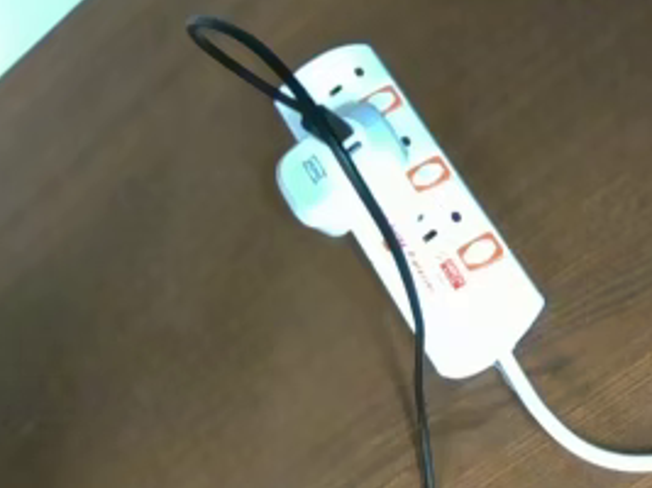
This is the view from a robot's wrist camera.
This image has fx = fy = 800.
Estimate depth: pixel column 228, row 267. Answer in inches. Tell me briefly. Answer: In this image, the depth of pixel column 228, row 267 is roughly 20.0 inches.
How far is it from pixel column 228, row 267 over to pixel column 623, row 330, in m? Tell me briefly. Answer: The Euclidean distance from pixel column 228, row 267 to pixel column 623, row 330 measures 0.244 metres.
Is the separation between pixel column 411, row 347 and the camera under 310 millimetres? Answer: no
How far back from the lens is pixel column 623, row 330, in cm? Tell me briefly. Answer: From the viewpoint of this photo, pixel column 623, row 330 is 39.2 centimetres away.
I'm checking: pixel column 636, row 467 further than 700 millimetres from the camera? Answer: no
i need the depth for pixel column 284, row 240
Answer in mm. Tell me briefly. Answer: The distance between the lens and pixel column 284, row 240 is 494 millimetres.
